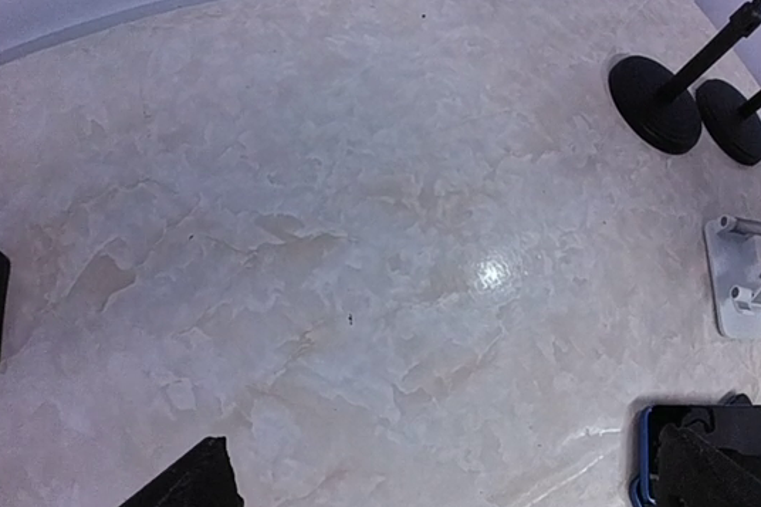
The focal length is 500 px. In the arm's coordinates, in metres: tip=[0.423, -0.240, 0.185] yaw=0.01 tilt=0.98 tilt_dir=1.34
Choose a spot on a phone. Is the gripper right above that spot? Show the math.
Phone: at (737, 431)
Spot straight below the gripper: (334, 464)
Gap right in the picture ≈ 0.294 m
Gap up in the picture ≈ 0.002 m
Picture right, in the arm's axes = (cos(yaw), sin(yaw)) = (cos(0.01), sin(0.01)) = (1.000, 0.010)
Picture up, in the arm's axes = (-sin(yaw), cos(yaw)) = (-0.010, 1.000)
Move = gap right × picture right + gap up × picture up = 0.294 × (1.000, 0.010) + 0.002 × (-0.010, 1.000) = (0.294, 0.005) m
New position = tip + move = (0.423, -0.240) + (0.294, 0.005) = (0.717, -0.235) m
Length of the move = √(0.294² + 0.005²) = 0.294 m
Lined up (within 0.02 m)? 0.294 ≥ 0.02, so no
